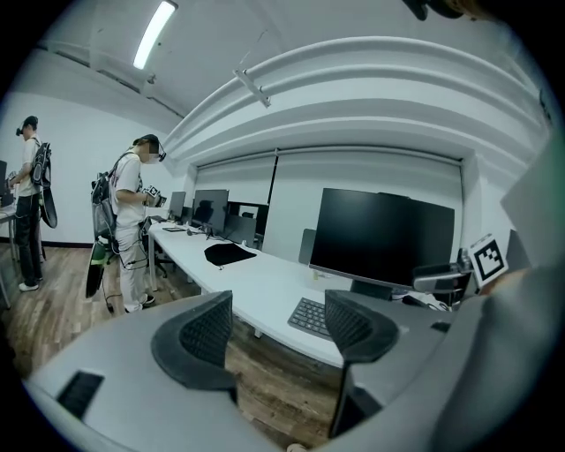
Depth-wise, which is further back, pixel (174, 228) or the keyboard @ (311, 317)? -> pixel (174, 228)
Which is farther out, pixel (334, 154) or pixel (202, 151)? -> pixel (202, 151)
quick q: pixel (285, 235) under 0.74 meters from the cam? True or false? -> false
